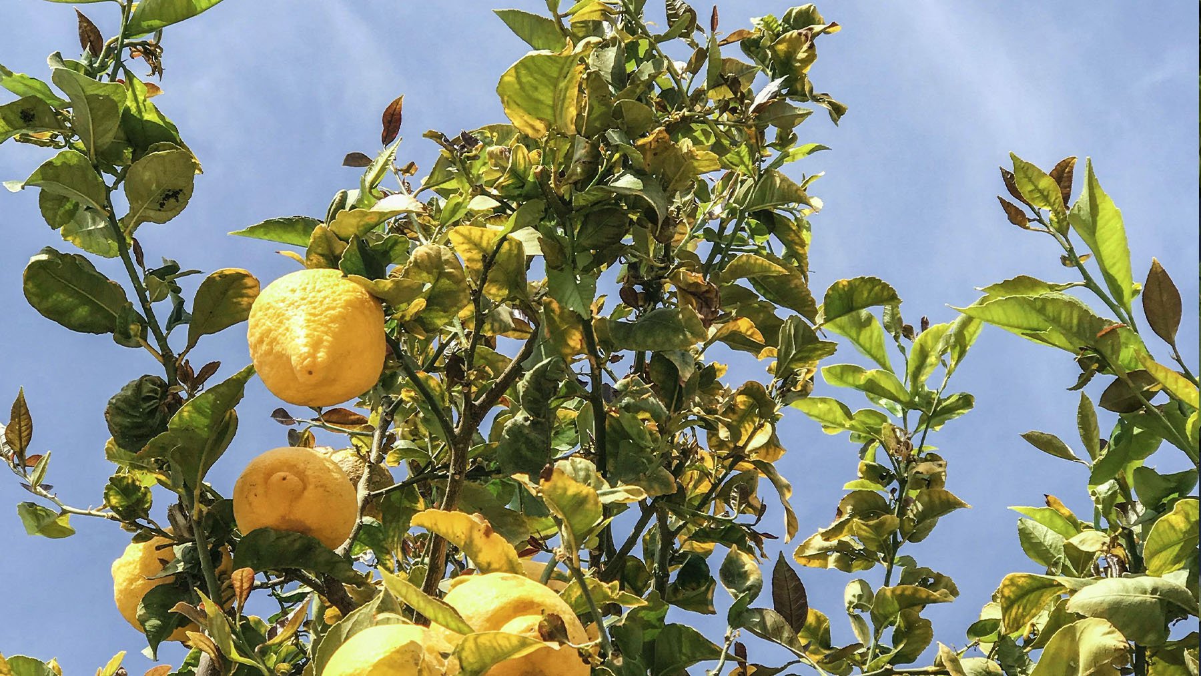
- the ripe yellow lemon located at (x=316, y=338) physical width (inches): 3.0
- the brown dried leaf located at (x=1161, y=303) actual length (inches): 1.8
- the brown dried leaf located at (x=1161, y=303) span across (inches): 0.8
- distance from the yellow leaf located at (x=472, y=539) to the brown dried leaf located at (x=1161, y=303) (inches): 15.3
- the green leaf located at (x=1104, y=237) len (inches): 3.4
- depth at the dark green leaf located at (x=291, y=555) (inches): 37.3
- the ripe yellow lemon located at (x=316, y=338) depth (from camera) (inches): 35.5
